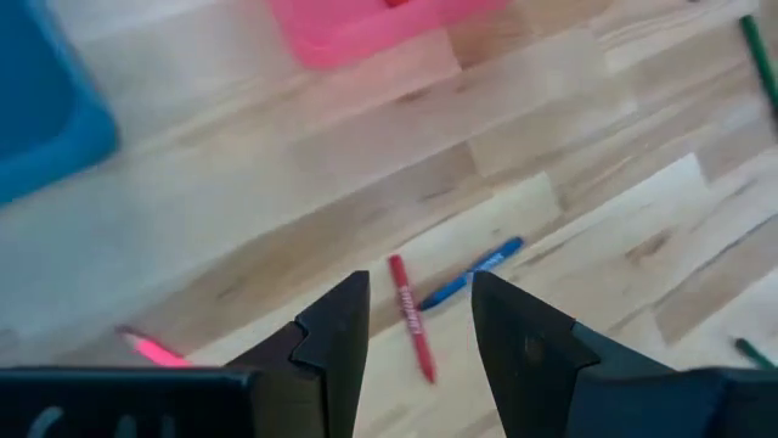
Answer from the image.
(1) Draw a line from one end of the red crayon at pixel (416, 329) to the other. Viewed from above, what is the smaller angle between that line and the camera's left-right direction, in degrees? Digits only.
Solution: 72
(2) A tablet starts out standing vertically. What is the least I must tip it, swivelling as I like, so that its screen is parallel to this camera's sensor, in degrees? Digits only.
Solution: 75
